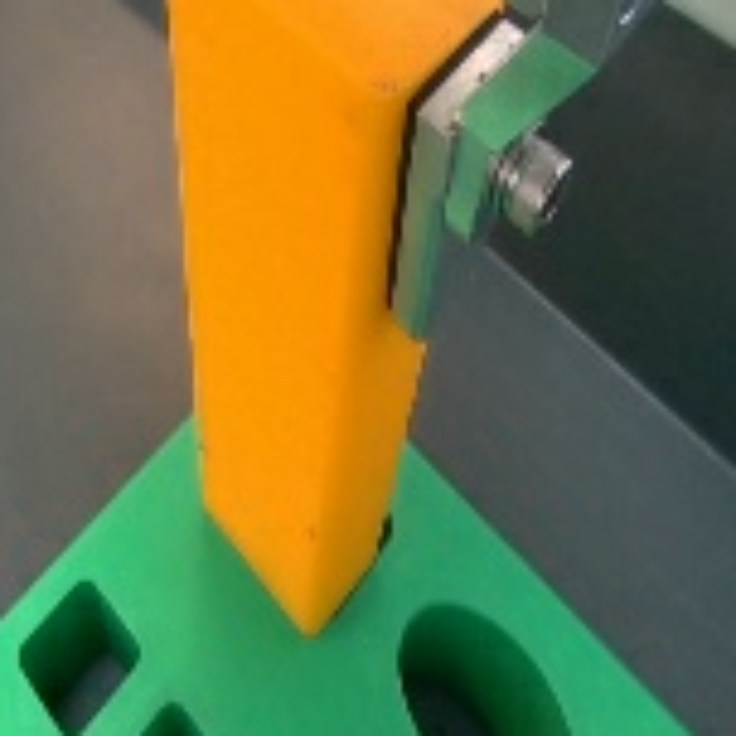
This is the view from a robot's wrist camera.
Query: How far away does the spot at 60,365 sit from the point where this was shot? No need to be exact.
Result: Estimated at 0.31 metres.
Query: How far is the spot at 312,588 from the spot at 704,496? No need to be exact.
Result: About 0.20 metres, straight-line.
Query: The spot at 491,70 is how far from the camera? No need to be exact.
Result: About 0.11 metres.
